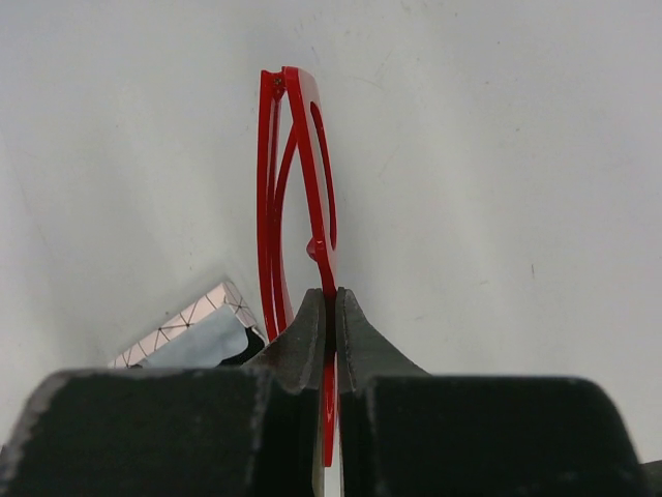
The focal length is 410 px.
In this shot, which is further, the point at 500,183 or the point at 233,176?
the point at 233,176

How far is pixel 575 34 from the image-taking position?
333 mm

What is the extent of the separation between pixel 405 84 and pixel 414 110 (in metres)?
0.026

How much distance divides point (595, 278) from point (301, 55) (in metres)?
0.334

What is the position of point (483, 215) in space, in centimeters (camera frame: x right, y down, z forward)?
(12.9, -3.1, 35.3)

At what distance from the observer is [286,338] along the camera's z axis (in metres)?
0.096

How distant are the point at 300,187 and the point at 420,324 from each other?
0.565 feet

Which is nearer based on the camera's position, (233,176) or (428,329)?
(428,329)

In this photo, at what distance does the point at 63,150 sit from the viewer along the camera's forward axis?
0.473 metres

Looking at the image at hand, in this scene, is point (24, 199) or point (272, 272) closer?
point (272, 272)

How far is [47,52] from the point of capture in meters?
0.478

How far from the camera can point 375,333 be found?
3.95 inches

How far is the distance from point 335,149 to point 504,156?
0.152 meters

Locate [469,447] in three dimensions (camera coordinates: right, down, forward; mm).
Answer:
(10, 15, 30)

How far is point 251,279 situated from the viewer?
0.409 meters

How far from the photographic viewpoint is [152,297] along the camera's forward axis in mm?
439

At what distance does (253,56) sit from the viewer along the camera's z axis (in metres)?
0.409

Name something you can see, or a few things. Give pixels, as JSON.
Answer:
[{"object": "sunglasses", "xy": [313, 249]}]
